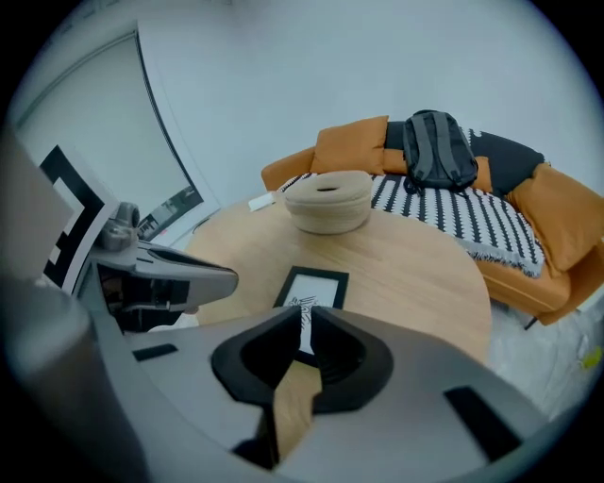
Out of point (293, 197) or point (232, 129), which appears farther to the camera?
point (232, 129)

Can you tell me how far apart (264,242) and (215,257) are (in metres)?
0.175

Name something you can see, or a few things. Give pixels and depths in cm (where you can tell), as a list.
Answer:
- orange sofa (286, 169): 88.9 cm
- dark backpack (436, 151)
- black-and-white striped throw (453, 213)

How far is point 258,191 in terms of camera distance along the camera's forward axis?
4.988 ft

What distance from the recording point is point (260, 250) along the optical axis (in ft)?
1.193

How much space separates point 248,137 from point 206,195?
735mm

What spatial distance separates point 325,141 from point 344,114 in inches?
10.38

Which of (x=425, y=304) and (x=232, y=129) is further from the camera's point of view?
(x=232, y=129)

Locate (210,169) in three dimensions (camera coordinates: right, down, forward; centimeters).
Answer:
(-91.0, -66.5, 113.6)

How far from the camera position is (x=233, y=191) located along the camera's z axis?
1364 mm

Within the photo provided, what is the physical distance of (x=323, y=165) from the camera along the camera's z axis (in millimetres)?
902

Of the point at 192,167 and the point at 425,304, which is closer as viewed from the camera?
the point at 425,304

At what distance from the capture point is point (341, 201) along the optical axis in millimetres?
272

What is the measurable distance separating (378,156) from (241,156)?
50.02 inches

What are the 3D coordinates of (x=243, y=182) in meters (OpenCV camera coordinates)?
(-0.666, -0.596, 1.380)

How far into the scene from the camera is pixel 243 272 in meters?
0.319

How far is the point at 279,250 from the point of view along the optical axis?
343 mm

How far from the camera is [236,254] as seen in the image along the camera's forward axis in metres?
0.379
